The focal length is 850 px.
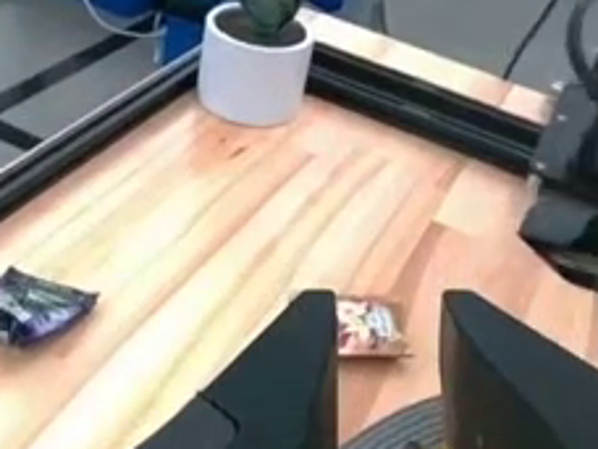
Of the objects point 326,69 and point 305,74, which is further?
point 326,69

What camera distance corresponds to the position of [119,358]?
0.499 meters

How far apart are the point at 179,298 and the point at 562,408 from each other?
0.488 metres

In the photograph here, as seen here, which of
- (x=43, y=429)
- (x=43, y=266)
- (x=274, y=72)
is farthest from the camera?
(x=274, y=72)

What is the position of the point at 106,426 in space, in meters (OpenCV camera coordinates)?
(-0.103, 0.108, 0.460)

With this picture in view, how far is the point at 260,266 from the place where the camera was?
23.13 inches

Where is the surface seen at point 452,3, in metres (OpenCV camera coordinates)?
(0.629, -0.903, 3.430)

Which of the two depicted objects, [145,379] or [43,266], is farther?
[43,266]

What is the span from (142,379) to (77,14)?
249.8 cm

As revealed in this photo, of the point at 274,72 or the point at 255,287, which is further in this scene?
the point at 274,72

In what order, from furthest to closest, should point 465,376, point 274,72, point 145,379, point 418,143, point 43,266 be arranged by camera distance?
point 418,143
point 274,72
point 43,266
point 145,379
point 465,376

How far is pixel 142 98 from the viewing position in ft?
2.328

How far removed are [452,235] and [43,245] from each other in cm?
30.4

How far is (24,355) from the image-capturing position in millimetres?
488

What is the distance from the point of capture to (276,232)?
621mm

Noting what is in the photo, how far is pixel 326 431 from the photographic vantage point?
0.282ft

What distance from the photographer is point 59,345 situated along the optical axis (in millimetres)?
498

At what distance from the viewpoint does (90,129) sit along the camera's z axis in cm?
65.9

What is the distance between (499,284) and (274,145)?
223 millimetres

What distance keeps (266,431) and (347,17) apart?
2492 mm

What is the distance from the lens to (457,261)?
0.635 meters

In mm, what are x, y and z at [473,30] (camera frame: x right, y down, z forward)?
(680, -757, 3264)

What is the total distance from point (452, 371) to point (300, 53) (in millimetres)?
639
